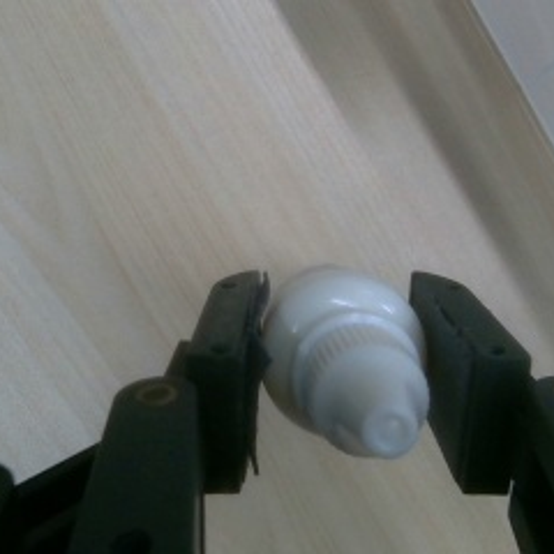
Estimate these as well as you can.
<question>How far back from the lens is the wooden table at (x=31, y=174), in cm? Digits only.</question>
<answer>15</answer>
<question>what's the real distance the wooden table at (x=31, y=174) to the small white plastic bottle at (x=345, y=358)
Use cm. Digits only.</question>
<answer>13</answer>
